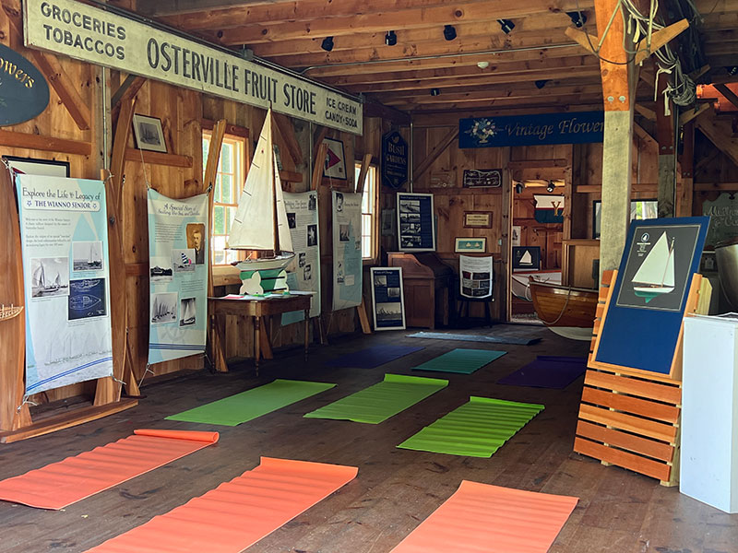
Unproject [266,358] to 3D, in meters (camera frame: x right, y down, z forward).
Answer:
(-1.10, 0.87, 8.09)

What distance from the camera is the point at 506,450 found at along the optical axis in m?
4.73

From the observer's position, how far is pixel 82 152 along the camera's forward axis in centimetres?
577

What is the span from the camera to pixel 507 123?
36.6 ft

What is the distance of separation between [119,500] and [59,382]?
1839 millimetres

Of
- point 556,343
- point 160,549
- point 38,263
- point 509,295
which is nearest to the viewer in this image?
point 160,549

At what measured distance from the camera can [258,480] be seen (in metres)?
4.09

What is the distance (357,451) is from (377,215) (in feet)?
22.9

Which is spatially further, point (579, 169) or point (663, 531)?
point (579, 169)

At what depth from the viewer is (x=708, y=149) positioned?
10352 millimetres

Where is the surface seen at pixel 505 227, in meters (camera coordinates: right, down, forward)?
(2.09, -0.75, 11.56)

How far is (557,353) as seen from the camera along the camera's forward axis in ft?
28.6

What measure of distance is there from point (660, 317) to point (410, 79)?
5618 millimetres

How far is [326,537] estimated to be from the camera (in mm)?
3318

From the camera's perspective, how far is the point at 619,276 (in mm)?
4703

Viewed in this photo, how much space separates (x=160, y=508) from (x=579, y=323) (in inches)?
258

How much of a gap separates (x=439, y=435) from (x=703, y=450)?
173 cm

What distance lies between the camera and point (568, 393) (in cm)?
649

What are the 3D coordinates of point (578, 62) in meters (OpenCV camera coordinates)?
(2.28, -2.33, 8.22)

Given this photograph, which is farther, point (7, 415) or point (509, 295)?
point (509, 295)

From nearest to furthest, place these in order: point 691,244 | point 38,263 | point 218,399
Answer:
point 691,244
point 38,263
point 218,399

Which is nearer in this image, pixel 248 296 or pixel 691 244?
pixel 691 244

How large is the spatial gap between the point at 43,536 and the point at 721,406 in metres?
3.26
